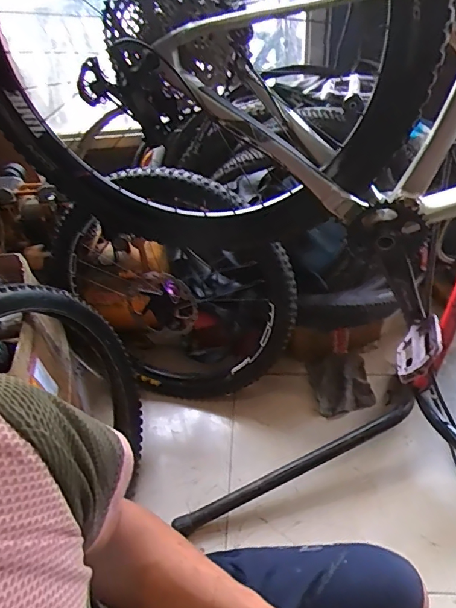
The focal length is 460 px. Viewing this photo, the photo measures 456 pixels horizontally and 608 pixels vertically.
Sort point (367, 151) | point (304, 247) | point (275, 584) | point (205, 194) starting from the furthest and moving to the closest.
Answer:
point (304, 247) → point (205, 194) → point (367, 151) → point (275, 584)

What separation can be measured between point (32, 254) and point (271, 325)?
2.515 ft

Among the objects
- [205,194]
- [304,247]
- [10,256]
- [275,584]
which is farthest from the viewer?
[304,247]

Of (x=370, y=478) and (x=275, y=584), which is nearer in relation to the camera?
(x=275, y=584)

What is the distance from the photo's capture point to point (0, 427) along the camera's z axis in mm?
235

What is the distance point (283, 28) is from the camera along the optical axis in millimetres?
2227

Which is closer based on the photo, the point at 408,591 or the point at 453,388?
the point at 408,591

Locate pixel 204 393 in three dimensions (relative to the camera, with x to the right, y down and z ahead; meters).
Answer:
(-0.070, 0.270, 1.378)

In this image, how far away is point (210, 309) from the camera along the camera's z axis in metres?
1.354

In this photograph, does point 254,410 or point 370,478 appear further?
point 254,410

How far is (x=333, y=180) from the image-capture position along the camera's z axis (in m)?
0.746

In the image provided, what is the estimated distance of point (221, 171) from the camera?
130.7 cm

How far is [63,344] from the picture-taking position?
118.2 centimetres

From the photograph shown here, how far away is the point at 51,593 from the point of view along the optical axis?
0.804ft

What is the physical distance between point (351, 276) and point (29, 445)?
3.909ft

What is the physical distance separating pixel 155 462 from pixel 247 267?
1.953 feet

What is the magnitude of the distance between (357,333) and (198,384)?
20.90 inches

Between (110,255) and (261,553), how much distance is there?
3.484ft

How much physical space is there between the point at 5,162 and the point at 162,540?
119.8 cm

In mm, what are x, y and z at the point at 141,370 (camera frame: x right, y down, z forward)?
(-263, 203, 1394)

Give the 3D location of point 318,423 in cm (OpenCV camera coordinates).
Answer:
(25.9, 34.0, 130.8)

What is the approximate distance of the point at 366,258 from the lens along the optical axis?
2.588 ft

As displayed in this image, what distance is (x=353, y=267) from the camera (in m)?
1.331
